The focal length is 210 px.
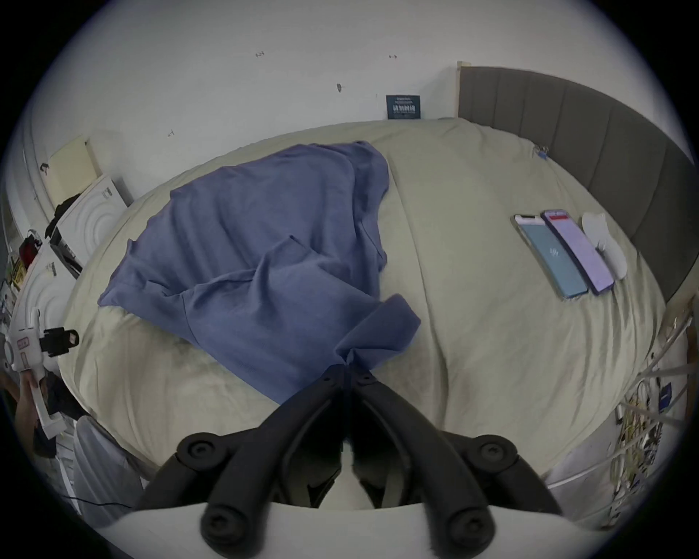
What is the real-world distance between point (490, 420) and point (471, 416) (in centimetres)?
1.8

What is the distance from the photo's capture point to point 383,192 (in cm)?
28.7

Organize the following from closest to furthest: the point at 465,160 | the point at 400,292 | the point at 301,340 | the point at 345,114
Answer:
the point at 301,340, the point at 400,292, the point at 465,160, the point at 345,114

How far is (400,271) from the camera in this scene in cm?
20.0

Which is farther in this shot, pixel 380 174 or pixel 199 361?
pixel 380 174

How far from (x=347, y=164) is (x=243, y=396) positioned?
0.35m

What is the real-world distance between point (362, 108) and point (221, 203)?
0.92 metres

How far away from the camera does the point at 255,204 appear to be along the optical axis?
29.2 centimetres

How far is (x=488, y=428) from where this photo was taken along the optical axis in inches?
4.02

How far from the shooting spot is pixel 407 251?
21.6 centimetres

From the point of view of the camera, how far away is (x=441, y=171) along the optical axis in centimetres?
31.9

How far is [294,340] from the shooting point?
0.15m

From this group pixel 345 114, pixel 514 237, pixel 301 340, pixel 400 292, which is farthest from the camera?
pixel 345 114

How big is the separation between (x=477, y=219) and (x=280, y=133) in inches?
41.62

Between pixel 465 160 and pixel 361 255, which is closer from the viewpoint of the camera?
pixel 361 255

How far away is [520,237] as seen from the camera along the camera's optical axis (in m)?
0.21

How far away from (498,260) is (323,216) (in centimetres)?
21.7

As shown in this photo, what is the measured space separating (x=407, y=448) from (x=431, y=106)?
125.9 centimetres

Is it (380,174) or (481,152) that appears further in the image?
(481,152)

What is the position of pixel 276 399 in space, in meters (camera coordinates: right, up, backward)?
(-0.057, -0.093, -0.137)

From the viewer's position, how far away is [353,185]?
0.934 feet

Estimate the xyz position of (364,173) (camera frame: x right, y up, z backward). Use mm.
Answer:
(24, 173, -307)

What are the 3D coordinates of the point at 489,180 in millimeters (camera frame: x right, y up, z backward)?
(255, 182, -294)
